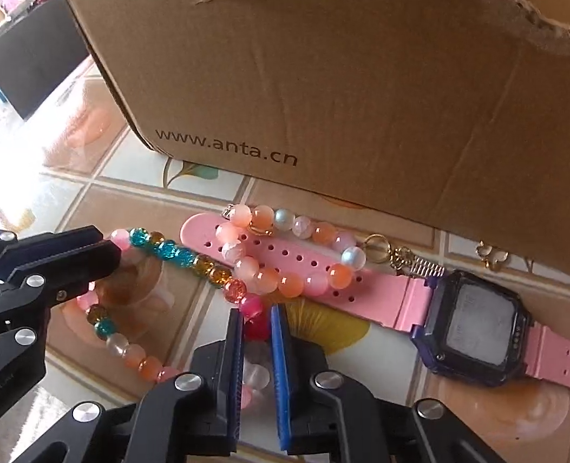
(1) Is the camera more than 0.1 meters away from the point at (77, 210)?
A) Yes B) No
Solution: A
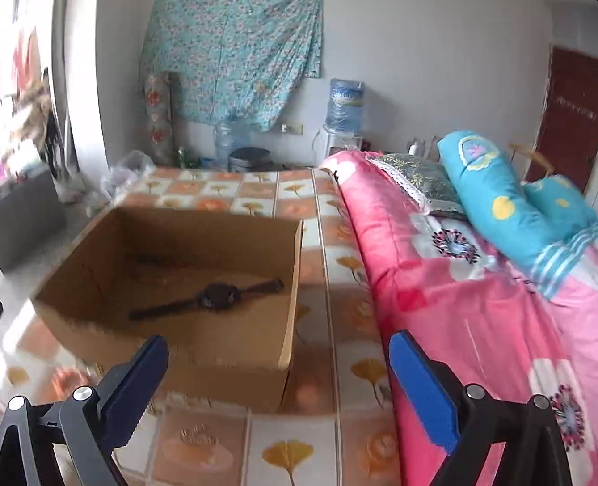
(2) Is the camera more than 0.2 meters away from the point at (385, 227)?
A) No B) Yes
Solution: B
